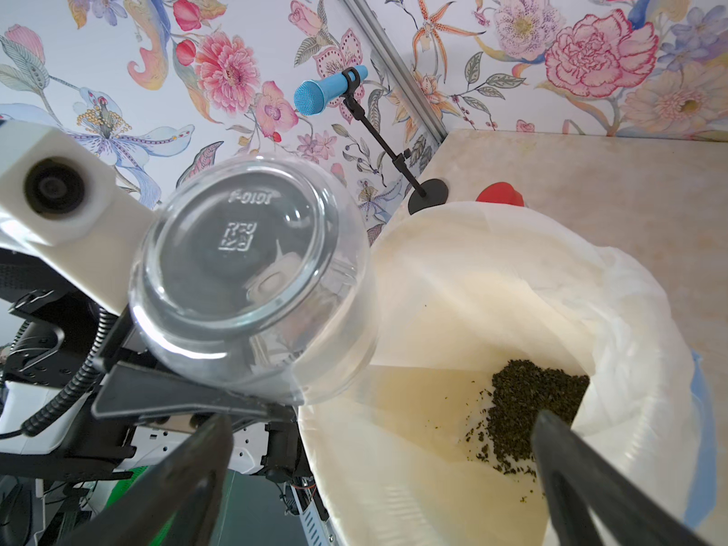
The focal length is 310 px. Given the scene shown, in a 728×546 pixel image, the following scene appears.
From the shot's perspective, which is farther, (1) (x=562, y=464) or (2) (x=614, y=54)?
(2) (x=614, y=54)

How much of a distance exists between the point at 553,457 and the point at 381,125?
844 mm

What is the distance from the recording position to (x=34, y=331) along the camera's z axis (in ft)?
0.669

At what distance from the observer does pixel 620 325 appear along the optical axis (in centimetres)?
17.1

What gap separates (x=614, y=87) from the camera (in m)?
0.443

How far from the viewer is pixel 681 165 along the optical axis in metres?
0.427

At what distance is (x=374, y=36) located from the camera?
2.344 feet

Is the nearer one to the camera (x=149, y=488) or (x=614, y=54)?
(x=149, y=488)

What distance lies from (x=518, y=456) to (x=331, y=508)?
0.978 ft

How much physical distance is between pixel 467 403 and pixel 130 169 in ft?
2.359

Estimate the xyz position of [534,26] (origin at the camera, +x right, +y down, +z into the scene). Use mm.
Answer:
(269, -361, 452)

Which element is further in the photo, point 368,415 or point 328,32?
point 328,32

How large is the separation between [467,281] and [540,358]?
16.7cm

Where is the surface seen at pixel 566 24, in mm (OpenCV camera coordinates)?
(297, -339, 417)

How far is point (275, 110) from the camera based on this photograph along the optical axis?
0.684m

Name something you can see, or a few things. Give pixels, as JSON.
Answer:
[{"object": "red cap", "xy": [498, 194]}]

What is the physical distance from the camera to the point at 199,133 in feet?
2.080

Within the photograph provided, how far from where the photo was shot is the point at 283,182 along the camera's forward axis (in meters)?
0.108
